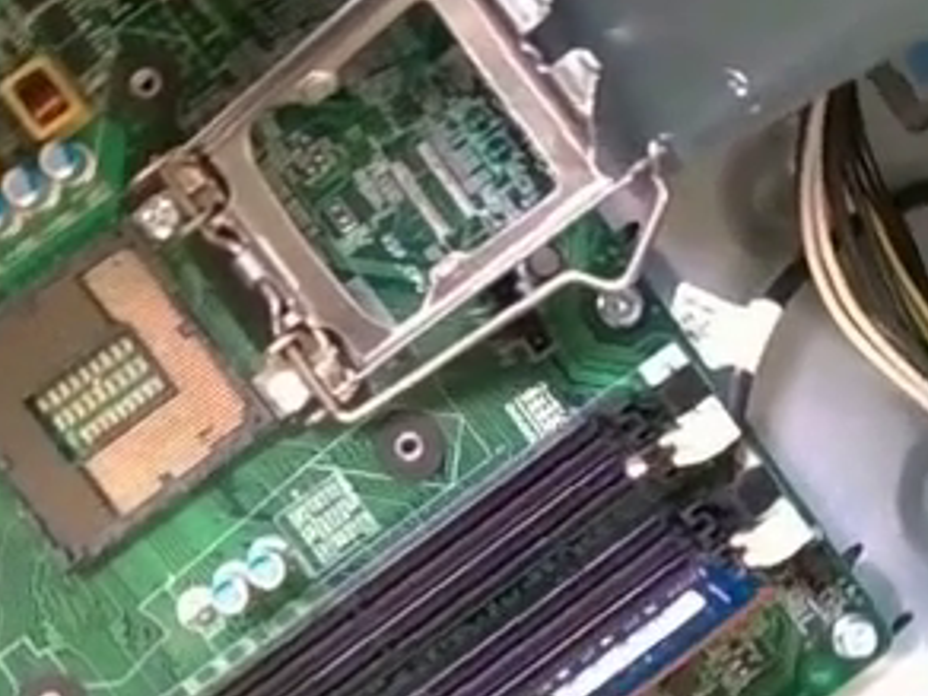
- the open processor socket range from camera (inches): 8
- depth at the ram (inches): 8
